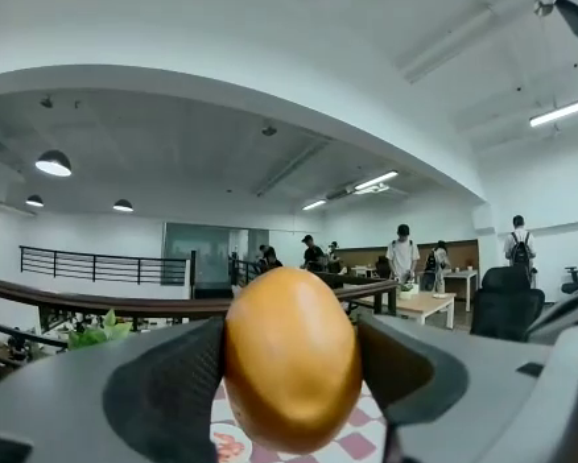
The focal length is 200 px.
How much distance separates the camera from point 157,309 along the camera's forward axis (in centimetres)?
73.9

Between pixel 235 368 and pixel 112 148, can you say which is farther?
pixel 112 148

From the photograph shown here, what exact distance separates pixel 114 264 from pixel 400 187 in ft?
27.486

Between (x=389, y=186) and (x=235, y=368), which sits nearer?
(x=235, y=368)

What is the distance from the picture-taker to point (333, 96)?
50.20 inches

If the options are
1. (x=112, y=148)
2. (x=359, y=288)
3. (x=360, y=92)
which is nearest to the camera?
(x=359, y=288)

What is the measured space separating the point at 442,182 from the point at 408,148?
107.8 centimetres

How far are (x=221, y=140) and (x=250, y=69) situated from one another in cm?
306.3

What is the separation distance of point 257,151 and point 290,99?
10.739 ft

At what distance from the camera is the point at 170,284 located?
537.5 centimetres

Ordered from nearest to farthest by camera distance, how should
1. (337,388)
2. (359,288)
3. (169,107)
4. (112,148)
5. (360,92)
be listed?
(337,388) → (359,288) → (360,92) → (169,107) → (112,148)

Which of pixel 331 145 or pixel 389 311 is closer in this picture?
pixel 389 311

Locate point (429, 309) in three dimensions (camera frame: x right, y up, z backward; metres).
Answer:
(1.173, -0.666, -1.418)

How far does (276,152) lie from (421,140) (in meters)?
3.078

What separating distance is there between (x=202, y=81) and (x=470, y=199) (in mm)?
4226

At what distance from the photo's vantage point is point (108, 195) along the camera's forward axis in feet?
14.737

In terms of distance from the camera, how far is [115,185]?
458.5 centimetres

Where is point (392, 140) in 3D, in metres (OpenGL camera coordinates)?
(0.912, 0.793, -1.528)

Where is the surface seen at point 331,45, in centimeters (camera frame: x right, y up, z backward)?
(40.2, 172.1, -139.2)

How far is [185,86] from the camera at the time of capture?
0.900 metres

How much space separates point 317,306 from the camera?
0.079 meters

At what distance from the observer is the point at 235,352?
7.4cm

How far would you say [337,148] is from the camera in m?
3.868
